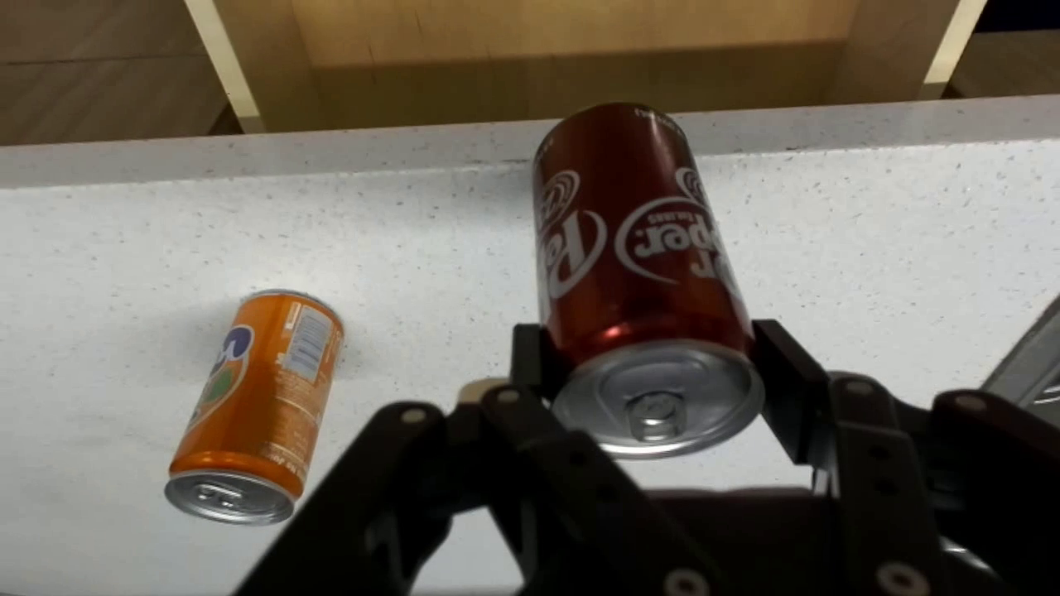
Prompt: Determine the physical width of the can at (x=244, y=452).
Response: Just about 6 cm.

